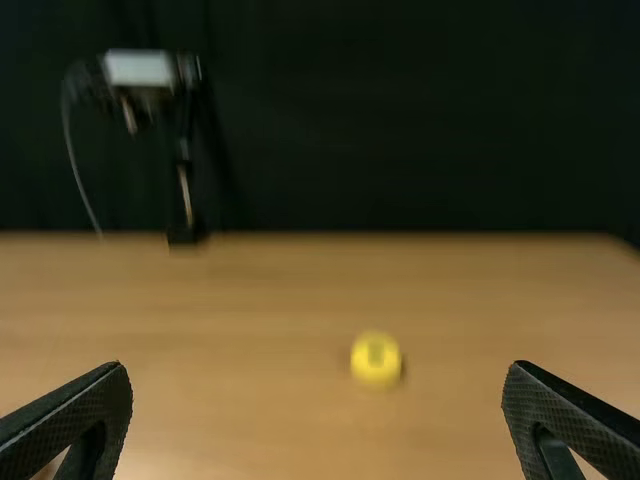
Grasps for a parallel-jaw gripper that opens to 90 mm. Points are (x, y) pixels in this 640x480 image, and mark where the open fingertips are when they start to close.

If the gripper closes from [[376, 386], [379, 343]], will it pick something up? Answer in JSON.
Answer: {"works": true}

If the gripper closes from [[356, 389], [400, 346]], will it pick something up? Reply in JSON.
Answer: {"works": true}

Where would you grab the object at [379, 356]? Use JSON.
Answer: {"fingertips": [[341, 360], [411, 369]]}

